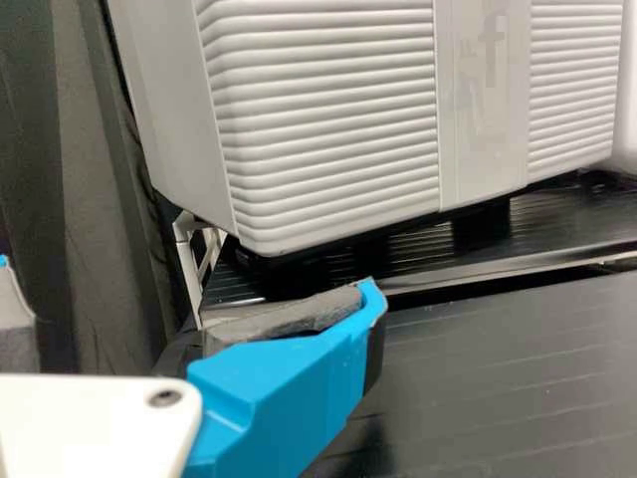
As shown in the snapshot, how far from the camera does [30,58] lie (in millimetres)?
847

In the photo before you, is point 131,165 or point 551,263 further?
point 131,165

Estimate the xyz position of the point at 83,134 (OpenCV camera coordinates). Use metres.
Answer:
(-0.454, -0.197, 0.882)

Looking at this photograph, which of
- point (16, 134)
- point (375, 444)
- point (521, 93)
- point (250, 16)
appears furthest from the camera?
point (16, 134)

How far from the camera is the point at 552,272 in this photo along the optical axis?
0.366 metres

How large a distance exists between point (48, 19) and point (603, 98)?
36.22 inches

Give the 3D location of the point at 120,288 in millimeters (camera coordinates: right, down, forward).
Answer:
(-408, 111, 946)

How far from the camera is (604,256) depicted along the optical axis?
36.8 cm

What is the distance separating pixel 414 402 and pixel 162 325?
0.871 metres

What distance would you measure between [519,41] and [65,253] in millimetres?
865

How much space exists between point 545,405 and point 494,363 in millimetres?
40

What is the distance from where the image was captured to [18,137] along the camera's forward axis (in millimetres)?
839

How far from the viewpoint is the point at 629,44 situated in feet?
1.355

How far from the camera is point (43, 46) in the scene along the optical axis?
2.790ft

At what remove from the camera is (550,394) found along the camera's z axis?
0.214 metres

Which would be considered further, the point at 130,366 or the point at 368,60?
the point at 130,366

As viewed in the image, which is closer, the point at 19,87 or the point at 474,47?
the point at 474,47

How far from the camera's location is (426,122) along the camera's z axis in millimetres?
325

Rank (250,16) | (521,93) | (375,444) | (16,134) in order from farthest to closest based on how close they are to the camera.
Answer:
1. (16,134)
2. (521,93)
3. (250,16)
4. (375,444)

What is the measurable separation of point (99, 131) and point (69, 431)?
3.095ft

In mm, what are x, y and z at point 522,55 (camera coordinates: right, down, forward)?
(162, -141, 352)

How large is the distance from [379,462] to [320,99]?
8.14 inches

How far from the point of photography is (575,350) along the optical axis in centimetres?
24.6
